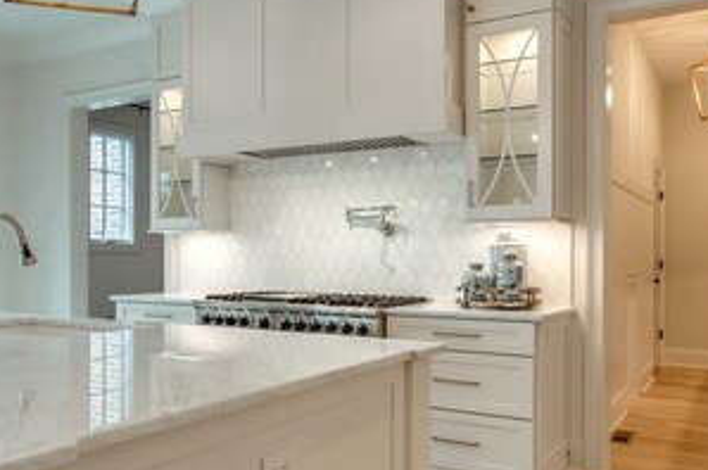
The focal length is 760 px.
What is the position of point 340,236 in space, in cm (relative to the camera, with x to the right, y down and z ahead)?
(-8, 0, 447)

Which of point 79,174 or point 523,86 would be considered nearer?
point 523,86

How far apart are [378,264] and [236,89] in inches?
51.1

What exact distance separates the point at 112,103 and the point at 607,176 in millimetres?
3808

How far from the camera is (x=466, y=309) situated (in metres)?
3.65

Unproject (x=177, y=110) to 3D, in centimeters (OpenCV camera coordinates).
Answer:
(-116, -82, 488)

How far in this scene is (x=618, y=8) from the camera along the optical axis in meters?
3.74

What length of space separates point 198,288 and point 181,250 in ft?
0.96

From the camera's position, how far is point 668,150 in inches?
296

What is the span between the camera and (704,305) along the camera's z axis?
7.31 m

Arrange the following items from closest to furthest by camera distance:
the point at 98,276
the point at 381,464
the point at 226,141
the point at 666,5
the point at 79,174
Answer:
the point at 381,464, the point at 666,5, the point at 226,141, the point at 79,174, the point at 98,276

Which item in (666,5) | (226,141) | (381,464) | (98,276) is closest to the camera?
(381,464)

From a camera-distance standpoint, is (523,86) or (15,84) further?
(15,84)

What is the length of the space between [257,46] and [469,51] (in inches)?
47.6

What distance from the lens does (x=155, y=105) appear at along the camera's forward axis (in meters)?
4.98

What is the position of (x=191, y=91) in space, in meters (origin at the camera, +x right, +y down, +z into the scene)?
(-0.98, -0.87, 4.48)

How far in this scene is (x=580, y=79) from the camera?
382cm

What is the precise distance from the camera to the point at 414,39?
3704mm

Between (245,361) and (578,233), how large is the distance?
2441 millimetres

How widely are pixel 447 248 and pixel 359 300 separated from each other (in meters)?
0.58

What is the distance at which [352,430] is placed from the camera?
74.9 inches

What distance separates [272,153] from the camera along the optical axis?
14.6 ft

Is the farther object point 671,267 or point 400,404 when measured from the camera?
point 671,267
